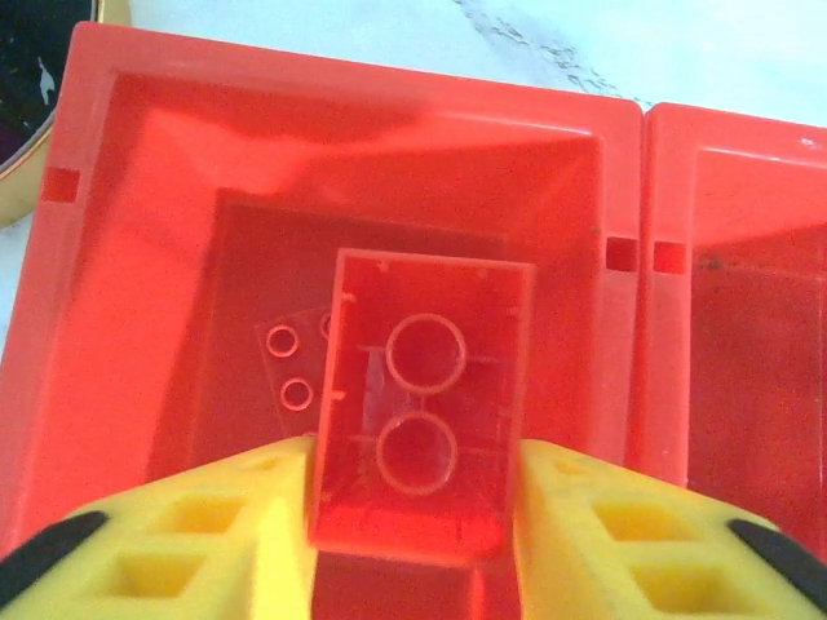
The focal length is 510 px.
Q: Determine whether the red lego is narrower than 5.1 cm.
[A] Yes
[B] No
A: A
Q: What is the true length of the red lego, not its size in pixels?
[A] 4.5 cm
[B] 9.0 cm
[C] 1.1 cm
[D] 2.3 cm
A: A
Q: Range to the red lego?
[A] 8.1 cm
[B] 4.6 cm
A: A
